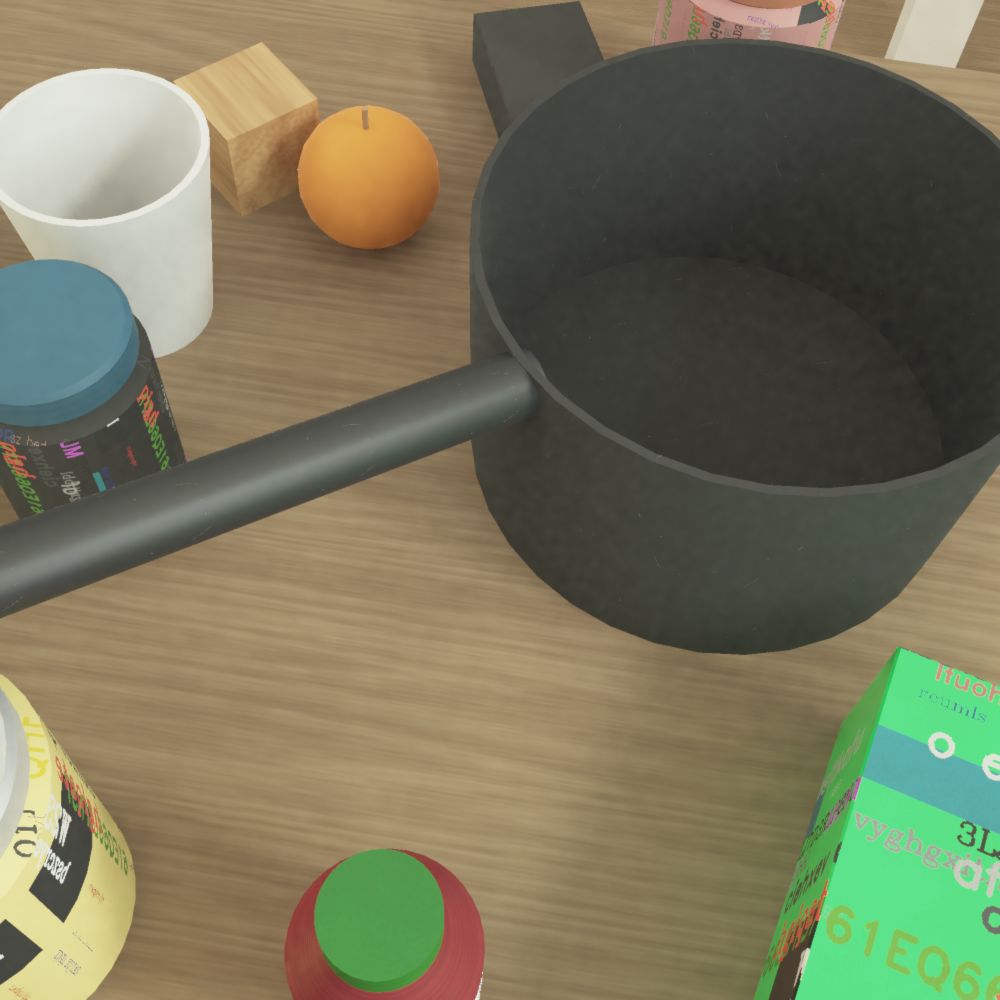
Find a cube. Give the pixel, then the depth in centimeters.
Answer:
[253, 125], 53.1 centimeters

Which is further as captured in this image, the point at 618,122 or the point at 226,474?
the point at 618,122

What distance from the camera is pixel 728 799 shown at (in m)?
0.432

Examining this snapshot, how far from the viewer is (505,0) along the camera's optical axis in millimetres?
1817

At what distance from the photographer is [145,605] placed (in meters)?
0.462

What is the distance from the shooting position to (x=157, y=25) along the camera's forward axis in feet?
2.066

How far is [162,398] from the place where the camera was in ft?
1.410

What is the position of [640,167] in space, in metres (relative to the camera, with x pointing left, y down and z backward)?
(-0.057, -0.134, -0.507)

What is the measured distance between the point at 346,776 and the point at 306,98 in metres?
0.291

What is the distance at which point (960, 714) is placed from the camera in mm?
379

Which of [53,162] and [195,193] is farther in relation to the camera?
[53,162]

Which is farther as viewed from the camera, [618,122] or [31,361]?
[618,122]

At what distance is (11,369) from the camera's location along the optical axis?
15.13 inches

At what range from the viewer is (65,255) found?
0.455 m

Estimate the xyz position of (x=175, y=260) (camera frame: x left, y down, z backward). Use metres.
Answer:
(0.122, -0.090, -0.474)

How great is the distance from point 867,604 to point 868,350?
0.435 feet

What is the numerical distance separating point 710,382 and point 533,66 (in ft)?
0.587

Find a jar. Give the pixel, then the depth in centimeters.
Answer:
(76,388), 38.3 centimeters

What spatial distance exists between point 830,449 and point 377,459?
0.223 metres
